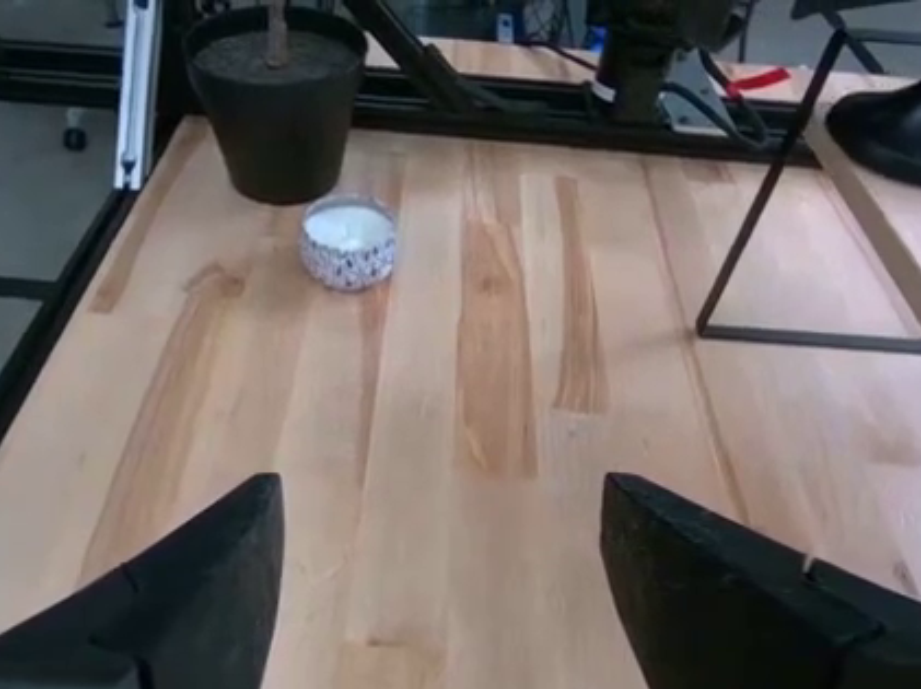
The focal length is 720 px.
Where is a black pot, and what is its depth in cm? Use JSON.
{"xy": [278, 121], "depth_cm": 44.8}
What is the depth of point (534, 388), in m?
0.402
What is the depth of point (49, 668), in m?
0.046
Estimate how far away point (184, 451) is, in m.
0.363
